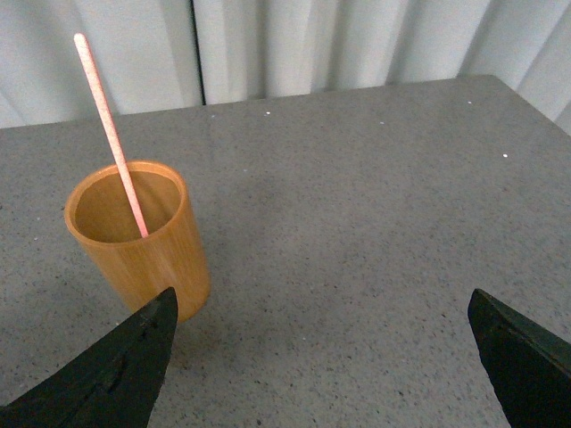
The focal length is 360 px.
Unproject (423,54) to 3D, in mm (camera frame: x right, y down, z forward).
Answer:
(229, -274, 590)

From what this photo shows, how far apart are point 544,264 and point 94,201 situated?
44.6 centimetres

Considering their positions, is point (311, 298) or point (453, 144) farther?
point (453, 144)

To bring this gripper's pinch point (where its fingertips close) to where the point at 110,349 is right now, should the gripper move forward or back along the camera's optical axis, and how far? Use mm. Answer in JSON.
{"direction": "back", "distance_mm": 28}

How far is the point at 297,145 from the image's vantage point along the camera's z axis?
19.18 inches

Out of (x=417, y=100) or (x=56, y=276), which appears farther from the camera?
(x=417, y=100)

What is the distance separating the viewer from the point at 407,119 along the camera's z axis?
0.543 m

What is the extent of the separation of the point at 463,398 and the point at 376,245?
6.32 inches

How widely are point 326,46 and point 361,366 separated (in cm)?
46.8

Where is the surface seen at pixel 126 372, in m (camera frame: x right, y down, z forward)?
(-0.033, 0.032, 0.073)

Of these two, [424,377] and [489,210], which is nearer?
[424,377]

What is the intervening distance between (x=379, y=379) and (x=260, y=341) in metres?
0.107

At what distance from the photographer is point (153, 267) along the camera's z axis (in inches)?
9.46

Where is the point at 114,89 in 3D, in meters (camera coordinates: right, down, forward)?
(-0.238, -0.179, 0.489)

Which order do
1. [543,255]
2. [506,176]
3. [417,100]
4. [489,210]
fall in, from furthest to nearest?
[417,100] > [506,176] > [489,210] > [543,255]

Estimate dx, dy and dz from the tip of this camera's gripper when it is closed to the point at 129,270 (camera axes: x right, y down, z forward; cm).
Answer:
(-11.3, 1.2, 13.6)

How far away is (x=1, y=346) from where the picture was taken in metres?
0.299

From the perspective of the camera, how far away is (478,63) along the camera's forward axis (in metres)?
0.631

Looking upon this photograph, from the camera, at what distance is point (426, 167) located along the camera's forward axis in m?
0.474

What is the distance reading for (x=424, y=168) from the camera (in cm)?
47.3

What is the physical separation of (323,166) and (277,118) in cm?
11.8

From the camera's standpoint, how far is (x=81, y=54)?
0.733 feet

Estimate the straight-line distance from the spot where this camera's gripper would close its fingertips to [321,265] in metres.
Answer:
0.270

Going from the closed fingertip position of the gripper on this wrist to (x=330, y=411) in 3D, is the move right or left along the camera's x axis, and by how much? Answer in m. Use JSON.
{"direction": "right", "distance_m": 0.027}

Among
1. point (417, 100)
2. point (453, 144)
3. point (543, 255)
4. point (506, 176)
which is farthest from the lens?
point (417, 100)

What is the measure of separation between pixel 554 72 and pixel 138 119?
720 mm

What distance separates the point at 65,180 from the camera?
0.423 metres
